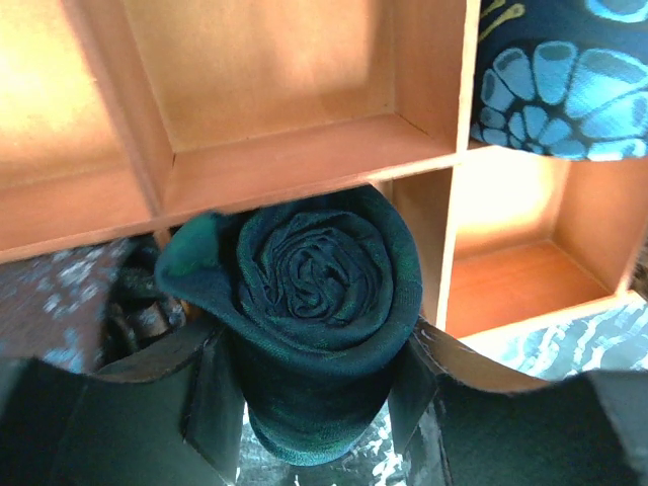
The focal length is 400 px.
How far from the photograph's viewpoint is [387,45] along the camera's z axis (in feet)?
0.432

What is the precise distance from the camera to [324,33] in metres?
0.125

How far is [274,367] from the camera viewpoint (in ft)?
0.319

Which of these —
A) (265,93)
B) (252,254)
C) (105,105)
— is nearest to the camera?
(105,105)

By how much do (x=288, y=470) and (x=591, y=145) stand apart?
0.288m

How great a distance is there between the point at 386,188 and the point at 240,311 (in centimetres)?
8.7

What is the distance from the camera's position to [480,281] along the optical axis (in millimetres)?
186

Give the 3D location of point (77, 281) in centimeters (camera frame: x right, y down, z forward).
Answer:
(-5.9, 0.8, 9.3)

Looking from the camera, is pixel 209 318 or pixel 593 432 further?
pixel 209 318

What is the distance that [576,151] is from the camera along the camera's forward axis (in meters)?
0.093

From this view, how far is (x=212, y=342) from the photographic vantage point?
3.64 inches

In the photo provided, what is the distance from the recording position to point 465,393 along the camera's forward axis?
0.201 ft

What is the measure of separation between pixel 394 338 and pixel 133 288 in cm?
9.8

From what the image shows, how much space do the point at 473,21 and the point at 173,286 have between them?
0.096 metres

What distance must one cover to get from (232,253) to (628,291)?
170mm

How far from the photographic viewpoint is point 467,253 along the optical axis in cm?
19.6

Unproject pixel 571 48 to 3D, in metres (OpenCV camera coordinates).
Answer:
(0.052, -0.042, 0.082)

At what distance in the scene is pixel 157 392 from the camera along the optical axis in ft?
0.202

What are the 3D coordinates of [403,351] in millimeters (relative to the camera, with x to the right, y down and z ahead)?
(20, 26, 99)

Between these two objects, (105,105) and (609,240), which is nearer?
(105,105)

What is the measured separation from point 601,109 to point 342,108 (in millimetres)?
79

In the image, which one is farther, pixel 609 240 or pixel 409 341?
pixel 609 240

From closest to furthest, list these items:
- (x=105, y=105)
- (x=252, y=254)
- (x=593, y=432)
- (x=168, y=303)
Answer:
(x=593, y=432)
(x=105, y=105)
(x=252, y=254)
(x=168, y=303)
